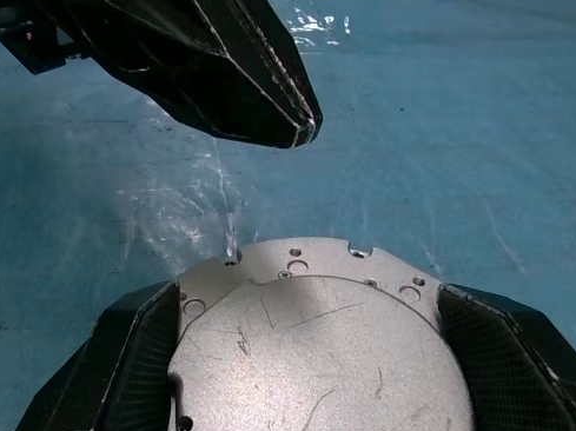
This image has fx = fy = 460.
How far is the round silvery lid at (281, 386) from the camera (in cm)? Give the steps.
Real size: about 5.1 cm
Endpoints: (181, 386), (466, 388)
Size in pixels = sqrt((466 - 181)^2 + (388 - 386)^2) = 285 px
Depth = focal length * real size / size in pixels = 460 * 5.1 / 285 = 8.2 cm
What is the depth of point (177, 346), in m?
0.089
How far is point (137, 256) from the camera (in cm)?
16.9
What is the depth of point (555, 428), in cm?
6.1
